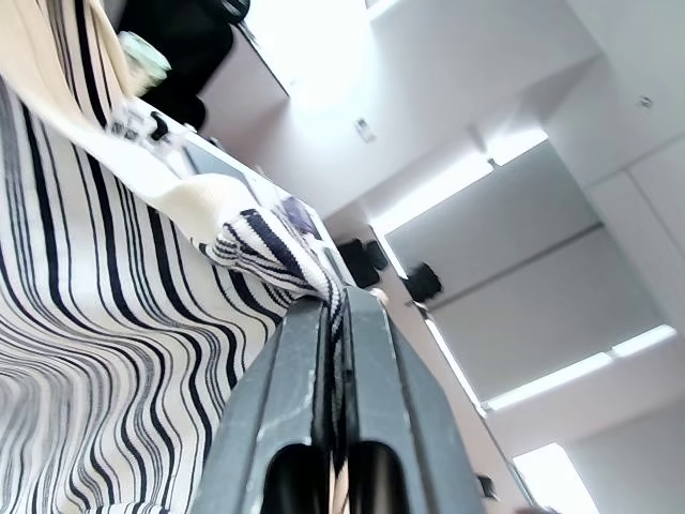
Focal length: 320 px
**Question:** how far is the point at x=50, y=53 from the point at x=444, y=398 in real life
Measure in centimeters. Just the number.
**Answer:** 17.0

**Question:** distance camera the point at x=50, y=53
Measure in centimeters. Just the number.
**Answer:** 11.4

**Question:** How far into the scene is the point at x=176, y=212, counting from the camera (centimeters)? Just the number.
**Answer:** 8.8

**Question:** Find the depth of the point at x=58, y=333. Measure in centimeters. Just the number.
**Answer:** 14.1

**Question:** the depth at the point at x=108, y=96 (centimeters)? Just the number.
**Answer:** 13.1

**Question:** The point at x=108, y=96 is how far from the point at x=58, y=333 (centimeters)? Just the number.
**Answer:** 10.2

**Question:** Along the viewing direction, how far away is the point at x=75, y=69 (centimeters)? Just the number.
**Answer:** 12.5

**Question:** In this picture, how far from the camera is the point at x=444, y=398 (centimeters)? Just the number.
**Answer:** 6.2

